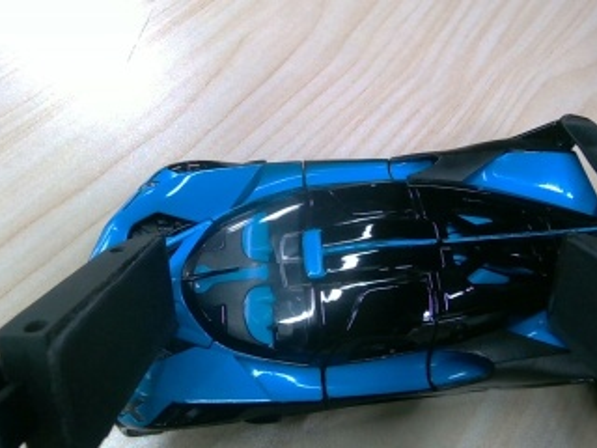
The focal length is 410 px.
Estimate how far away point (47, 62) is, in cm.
15.7
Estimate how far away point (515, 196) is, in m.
0.104
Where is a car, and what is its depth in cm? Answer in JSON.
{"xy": [362, 267], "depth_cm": 8.7}
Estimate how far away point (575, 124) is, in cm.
10.6
